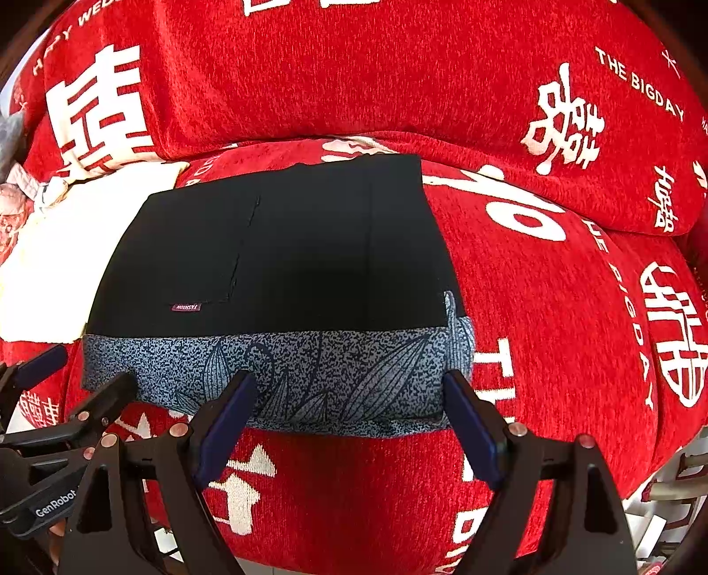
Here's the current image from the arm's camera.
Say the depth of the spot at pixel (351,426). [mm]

around 127 mm

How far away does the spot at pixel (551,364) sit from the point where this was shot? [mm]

around 178 mm

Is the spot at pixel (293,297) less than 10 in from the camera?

yes

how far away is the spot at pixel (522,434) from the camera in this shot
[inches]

around 2.6 in

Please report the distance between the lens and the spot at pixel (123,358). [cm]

around 12.0 cm

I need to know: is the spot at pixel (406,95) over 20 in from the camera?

no

